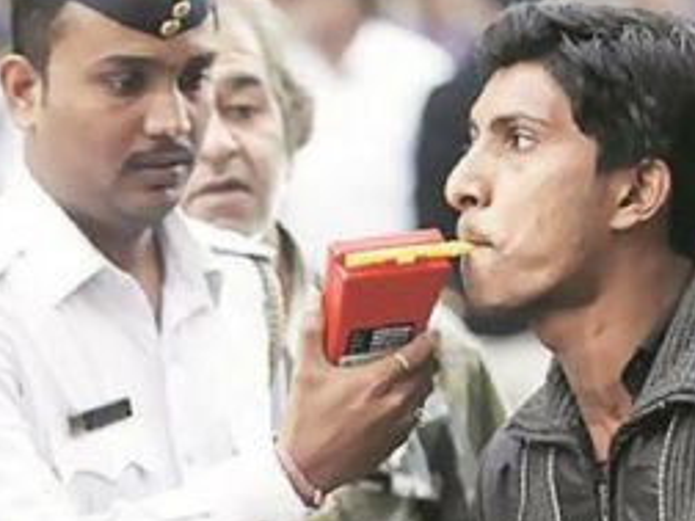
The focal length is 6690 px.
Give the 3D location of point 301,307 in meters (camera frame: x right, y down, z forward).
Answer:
(-0.08, 0.08, 11.74)

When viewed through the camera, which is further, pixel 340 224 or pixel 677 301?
pixel 340 224

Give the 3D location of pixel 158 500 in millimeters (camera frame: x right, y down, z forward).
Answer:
(-259, 328, 9150)

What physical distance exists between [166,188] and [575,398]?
63.2 inches

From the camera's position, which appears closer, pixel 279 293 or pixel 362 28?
pixel 279 293

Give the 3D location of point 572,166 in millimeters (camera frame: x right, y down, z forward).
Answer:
(281, -117, 8377)

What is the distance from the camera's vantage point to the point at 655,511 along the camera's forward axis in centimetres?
806

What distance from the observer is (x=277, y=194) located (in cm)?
1270

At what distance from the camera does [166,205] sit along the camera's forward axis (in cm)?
997

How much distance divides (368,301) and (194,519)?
2.18 ft

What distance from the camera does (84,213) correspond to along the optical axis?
32.8 ft

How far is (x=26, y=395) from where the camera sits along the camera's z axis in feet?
31.8

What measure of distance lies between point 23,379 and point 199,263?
2.23ft

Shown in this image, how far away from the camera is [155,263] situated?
33.8ft

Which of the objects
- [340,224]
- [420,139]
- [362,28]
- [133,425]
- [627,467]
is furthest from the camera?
[362,28]

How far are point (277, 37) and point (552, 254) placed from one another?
4758 mm

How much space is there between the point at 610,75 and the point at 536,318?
1.08ft

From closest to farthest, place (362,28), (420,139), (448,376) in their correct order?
1. (448,376)
2. (420,139)
3. (362,28)

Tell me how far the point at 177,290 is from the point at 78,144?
336mm

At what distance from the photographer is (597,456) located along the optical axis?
27.5 ft

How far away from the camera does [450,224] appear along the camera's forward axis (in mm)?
14089

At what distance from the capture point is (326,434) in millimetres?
8787
